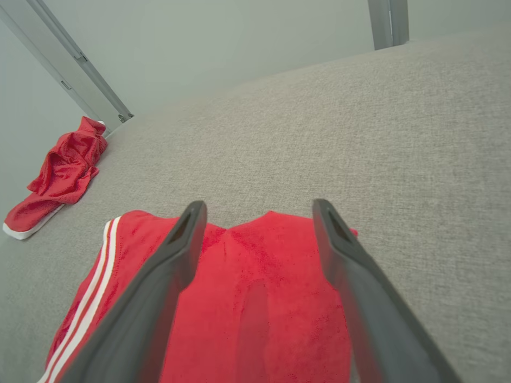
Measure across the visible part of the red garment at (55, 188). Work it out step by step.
Physical size ≈ 24.2 cm
Edge pixels: (22, 239), (99, 122)
Apparent size = √((99 − 22)² + (239 − 122)²) = 140 px
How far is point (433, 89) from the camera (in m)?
0.22
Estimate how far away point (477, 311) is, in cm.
11.4
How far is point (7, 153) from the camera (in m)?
0.81
